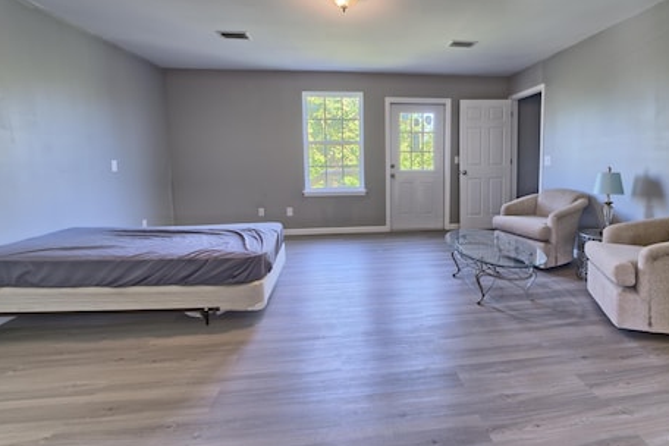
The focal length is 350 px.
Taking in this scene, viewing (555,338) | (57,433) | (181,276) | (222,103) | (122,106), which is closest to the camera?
(57,433)

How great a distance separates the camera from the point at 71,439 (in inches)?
69.2

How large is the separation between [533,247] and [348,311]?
175cm

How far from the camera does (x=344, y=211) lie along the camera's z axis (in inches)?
212

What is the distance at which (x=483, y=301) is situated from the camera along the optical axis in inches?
108

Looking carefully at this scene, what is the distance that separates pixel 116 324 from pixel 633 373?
3.31 metres

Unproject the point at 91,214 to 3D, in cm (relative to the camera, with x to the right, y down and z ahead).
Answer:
(-229, -12, 382)

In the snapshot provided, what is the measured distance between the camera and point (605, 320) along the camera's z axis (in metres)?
2.31

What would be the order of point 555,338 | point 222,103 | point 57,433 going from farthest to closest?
point 222,103, point 555,338, point 57,433

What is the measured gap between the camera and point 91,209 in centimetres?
381

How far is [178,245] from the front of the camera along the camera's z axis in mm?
2814

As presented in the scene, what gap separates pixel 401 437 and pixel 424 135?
442 centimetres

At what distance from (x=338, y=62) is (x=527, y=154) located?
129 inches

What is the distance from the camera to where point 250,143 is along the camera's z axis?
521 centimetres

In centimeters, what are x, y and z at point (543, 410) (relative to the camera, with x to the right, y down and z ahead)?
(98, 86, 159)

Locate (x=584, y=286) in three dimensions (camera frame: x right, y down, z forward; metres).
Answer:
(2.23, 0.56, 2.89)

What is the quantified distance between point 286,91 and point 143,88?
5.69ft

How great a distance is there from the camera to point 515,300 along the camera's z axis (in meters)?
2.74

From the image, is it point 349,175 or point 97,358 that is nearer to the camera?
point 97,358

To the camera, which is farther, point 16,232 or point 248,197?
point 248,197

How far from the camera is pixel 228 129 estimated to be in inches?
204

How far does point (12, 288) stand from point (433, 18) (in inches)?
143
